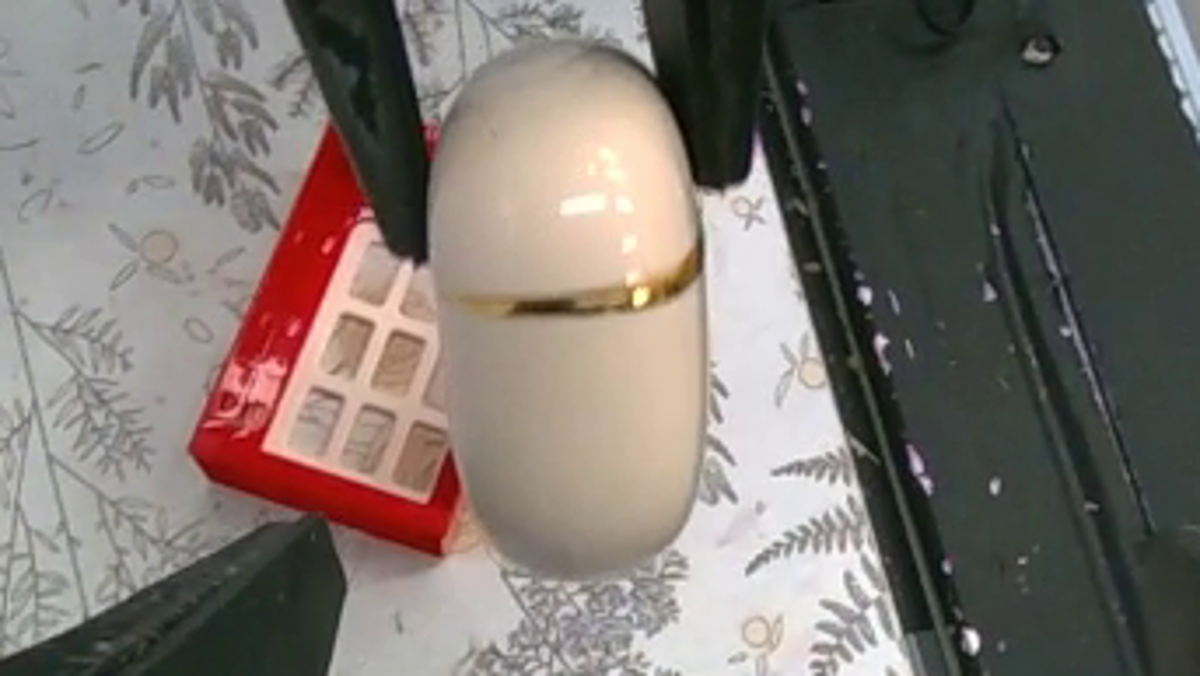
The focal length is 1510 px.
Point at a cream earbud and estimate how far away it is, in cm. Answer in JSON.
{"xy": [568, 243], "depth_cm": 11.8}
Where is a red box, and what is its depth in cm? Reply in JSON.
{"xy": [320, 436], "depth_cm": 38.9}
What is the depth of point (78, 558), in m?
0.371
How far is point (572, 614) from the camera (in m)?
0.389
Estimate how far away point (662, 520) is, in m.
0.130
